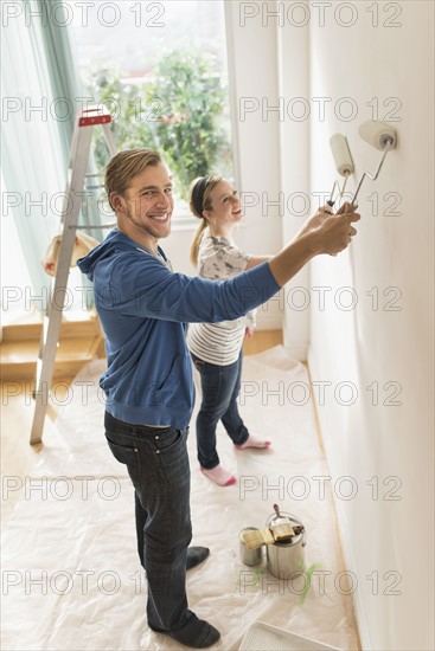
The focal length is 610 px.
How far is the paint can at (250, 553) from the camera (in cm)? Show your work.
Edge pixels: (250, 526), (251, 567)
True span ~ 14.3 cm
Span in the image = sqrt((251 - 250)**2 + (567 - 526)**2) = 41 px
Distance from the camera = focal length * true span / span in the image = 610 * 14.3 / 41 = 212.8 cm
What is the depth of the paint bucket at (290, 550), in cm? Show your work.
Edge pixels: (286, 513), (283, 580)
True span ~ 22.5 cm
Span in the image = sqrt((286 - 283)**2 + (580 - 513)**2) = 67 px
Distance from the camera = focal length * true span / span in the image = 610 * 22.5 / 67 = 204.9 cm
